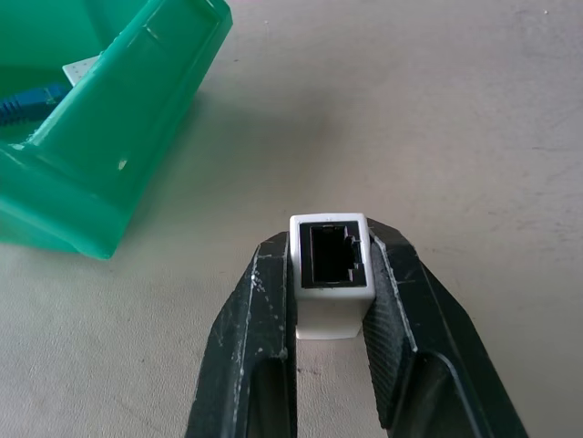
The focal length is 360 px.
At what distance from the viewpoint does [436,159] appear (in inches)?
5.40

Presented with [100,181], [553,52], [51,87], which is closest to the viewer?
[100,181]

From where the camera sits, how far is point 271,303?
66 mm

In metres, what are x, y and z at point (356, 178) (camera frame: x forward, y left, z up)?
(0.133, -0.024, 0.015)

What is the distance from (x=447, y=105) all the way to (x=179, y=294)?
0.13 meters

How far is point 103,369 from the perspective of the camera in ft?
0.32

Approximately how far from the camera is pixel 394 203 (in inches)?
4.94

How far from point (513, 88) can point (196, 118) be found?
0.14 metres

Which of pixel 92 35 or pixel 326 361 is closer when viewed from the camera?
pixel 326 361

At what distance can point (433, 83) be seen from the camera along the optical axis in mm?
164

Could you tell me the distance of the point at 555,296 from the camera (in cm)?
10.3

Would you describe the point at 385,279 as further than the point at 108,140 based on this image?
No

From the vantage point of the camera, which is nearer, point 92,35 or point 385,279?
point 385,279

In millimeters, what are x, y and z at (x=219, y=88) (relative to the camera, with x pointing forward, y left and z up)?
(168, 35, 62)

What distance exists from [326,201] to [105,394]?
0.288 ft

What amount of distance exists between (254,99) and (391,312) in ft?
0.41

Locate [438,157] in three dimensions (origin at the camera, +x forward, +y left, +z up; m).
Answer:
(0.137, -0.056, 0.024)

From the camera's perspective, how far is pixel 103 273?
114 mm

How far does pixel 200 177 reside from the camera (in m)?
0.14

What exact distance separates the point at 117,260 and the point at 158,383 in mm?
43

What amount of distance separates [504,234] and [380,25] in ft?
0.46

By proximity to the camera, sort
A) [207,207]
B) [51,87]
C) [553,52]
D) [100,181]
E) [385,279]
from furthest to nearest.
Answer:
[553,52], [51,87], [207,207], [100,181], [385,279]

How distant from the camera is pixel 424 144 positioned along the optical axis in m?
0.14
